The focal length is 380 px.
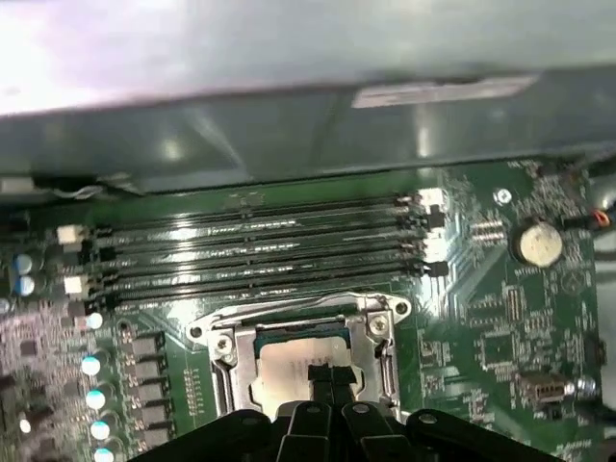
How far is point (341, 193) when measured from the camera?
6.83 inches

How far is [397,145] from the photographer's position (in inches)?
4.79

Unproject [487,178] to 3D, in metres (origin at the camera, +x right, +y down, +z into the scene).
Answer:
(0.084, -0.027, 0.178)

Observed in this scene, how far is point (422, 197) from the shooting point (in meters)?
0.162

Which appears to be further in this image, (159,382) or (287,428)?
(159,382)

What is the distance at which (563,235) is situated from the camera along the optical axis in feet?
0.595

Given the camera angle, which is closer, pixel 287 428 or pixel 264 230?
pixel 287 428

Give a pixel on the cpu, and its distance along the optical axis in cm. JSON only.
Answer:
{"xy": [289, 371], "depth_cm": 17.0}

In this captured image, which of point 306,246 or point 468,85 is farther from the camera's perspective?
point 306,246

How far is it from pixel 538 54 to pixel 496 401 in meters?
0.177

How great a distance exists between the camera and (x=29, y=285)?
6.36 inches

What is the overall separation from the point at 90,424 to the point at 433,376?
162mm

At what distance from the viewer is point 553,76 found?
0.064 meters

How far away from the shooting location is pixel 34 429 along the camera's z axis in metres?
0.173

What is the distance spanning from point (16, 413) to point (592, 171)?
0.305 m

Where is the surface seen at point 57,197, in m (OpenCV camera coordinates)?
(-0.105, -0.016, 0.158)

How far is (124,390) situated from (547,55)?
19.5cm

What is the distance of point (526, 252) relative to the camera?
0.572ft
